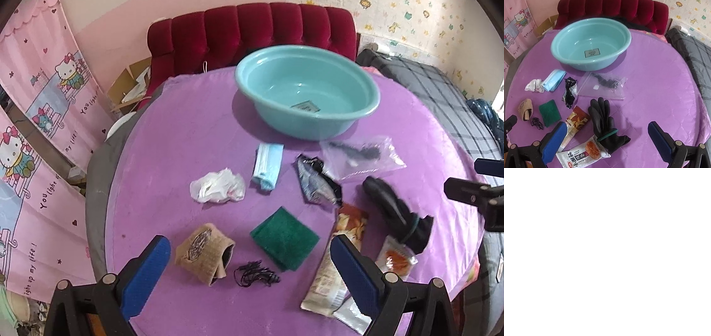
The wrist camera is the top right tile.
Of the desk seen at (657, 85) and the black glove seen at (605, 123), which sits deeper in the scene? The desk sits farther back.
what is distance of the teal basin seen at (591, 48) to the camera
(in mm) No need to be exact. Depth: 384 mm.
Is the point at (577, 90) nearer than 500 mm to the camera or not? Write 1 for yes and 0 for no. 1
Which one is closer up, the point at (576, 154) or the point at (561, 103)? The point at (576, 154) is nearer.
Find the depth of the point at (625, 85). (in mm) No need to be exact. Estimated at 302 mm.
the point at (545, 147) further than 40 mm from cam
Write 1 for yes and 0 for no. 1
